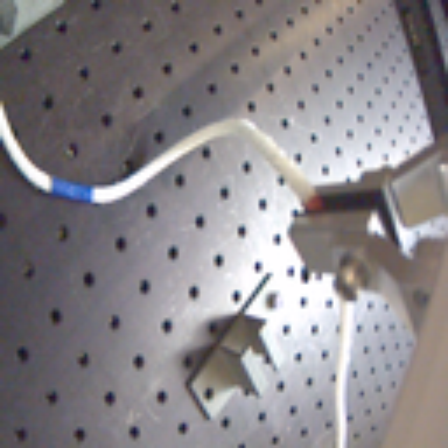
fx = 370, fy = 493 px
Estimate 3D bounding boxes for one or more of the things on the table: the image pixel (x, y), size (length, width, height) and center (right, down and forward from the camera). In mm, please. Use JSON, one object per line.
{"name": "gray metal bracket", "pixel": [243, 355], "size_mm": [82, 45, 28], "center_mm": [20, 71, 245]}

